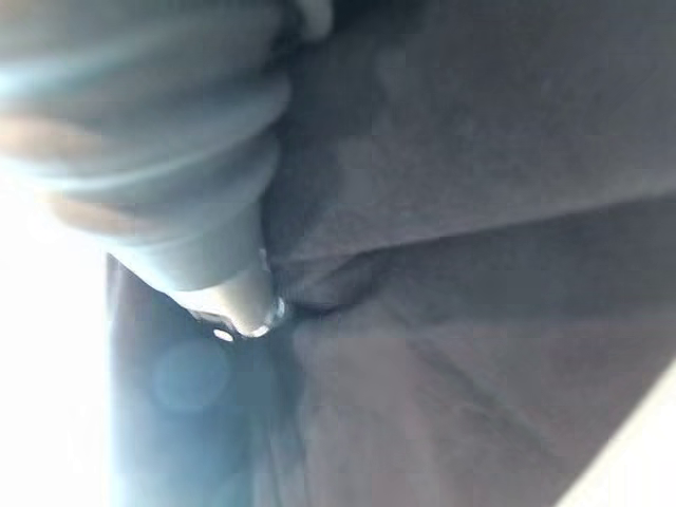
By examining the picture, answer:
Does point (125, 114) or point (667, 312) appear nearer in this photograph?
point (125, 114)

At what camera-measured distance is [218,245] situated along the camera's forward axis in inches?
3.16

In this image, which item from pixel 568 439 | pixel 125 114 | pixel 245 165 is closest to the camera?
pixel 125 114

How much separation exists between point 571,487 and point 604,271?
72 millimetres

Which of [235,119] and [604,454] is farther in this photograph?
[604,454]

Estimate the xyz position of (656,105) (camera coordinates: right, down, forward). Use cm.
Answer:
(9.7, -4.8, 9.2)

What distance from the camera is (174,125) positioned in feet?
0.179

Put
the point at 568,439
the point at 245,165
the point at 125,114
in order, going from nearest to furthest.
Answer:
the point at 125,114 → the point at 245,165 → the point at 568,439

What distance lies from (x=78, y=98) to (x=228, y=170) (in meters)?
0.028

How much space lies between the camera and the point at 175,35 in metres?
0.046

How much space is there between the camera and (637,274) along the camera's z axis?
84 millimetres

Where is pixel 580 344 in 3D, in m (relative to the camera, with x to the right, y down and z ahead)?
(0.072, 0.023, 0.091)

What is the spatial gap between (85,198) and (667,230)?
16.6 centimetres

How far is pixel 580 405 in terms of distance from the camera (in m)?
0.095

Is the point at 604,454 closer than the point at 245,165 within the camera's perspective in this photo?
No

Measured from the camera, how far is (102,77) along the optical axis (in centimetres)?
4.5

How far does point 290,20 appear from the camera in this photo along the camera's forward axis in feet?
0.202

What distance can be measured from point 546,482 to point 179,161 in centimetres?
13.9

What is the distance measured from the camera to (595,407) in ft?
0.309

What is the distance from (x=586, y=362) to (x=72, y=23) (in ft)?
0.432

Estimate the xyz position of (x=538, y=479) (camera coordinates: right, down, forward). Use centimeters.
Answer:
(6.7, 6.8, 10.2)

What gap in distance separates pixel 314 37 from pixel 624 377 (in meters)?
0.121

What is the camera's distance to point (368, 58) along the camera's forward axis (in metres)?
0.078
